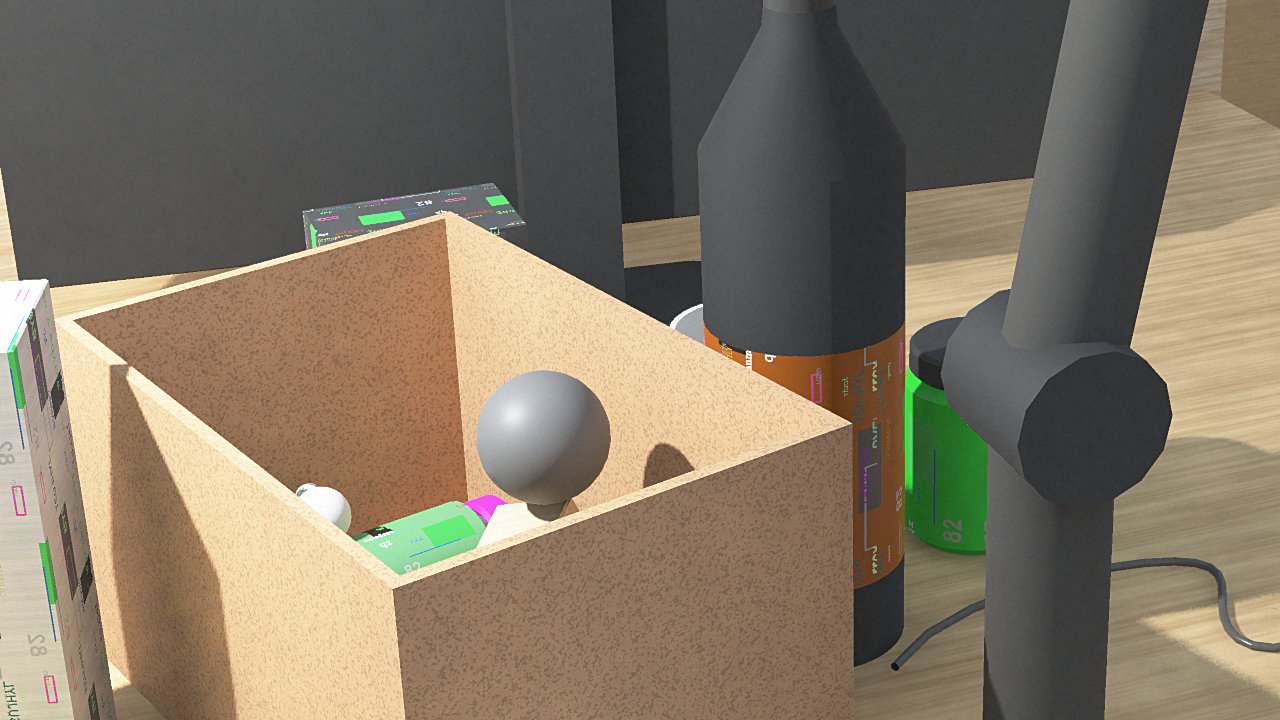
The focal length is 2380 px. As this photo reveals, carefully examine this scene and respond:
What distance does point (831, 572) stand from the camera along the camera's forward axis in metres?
0.923

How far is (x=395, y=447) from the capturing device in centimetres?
114.8

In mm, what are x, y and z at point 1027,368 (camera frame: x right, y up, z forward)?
(135, -3, 831)

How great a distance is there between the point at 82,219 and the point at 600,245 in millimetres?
288

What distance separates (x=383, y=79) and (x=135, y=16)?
5.42 inches

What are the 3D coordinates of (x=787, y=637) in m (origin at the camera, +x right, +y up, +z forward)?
(0.057, -0.107, 0.920)

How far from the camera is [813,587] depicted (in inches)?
36.20

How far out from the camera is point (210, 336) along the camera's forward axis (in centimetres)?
107.0

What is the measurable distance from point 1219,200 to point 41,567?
0.912 m

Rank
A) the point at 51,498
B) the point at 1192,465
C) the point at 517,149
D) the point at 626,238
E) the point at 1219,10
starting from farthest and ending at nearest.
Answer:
the point at 1219,10 > the point at 626,238 > the point at 517,149 > the point at 1192,465 > the point at 51,498

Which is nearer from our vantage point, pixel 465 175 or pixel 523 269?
pixel 523 269

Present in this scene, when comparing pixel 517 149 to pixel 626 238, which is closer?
pixel 517 149

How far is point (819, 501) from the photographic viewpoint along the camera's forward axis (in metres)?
0.906

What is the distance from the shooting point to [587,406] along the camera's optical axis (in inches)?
37.94

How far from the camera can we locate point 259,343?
3.562 feet

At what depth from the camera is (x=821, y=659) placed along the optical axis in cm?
93.5

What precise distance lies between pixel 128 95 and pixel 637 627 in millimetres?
554
